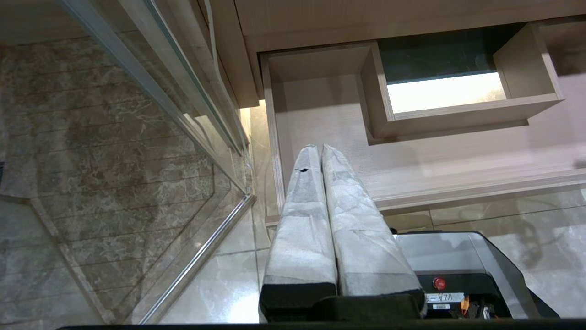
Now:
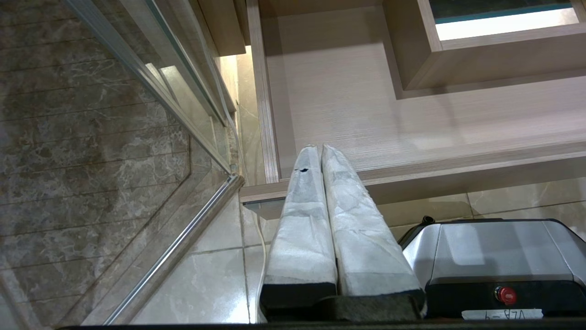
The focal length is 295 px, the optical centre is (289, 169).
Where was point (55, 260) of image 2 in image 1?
[112, 259]
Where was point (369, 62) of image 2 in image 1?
[350, 116]
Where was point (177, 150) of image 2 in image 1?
[203, 174]
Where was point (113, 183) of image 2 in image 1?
[154, 200]
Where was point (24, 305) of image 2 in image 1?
[90, 293]
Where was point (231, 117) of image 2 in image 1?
[246, 148]
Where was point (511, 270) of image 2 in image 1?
[446, 267]
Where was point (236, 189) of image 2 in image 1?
[249, 205]
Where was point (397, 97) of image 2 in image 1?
[369, 143]
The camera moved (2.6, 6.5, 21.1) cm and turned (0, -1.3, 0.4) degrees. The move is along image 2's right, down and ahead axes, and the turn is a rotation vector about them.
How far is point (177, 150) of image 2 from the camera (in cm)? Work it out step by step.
Same point in image 1: (203, 174)
Lens distortion: small
With the camera's turn undone = (203, 174) rotated by (0, 1.3, -0.4) degrees = (210, 175)
Disparity in x = 210 - 177 = 33 px
Pixels from centre = 210 - 289 = -79 px
Depth = (focal length * move right - pixels from centre * move ahead) / disparity = (295 * 2.6 - (-79) * 21.1) / 33 = (767 - (-1666.9)) / 33 = 2433.9 / 33 = 73.8 cm
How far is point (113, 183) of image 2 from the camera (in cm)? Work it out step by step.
Same point in image 1: (154, 200)
Lens distortion: small
With the camera's turn undone = (154, 200) rotated by (0, 1.3, -0.4) degrees = (162, 201)
Disparity in x = 162 - 113 = 49 px
Pixels from centre = 162 - 289 = -127 px
Depth = (focal length * move right - pixels from centre * move ahead) / disparity = (295 * 2.6 - (-127) * 21.1) / 49 = (767 - (-2679.7)) / 49 = 3446.7 / 49 = 70.3 cm
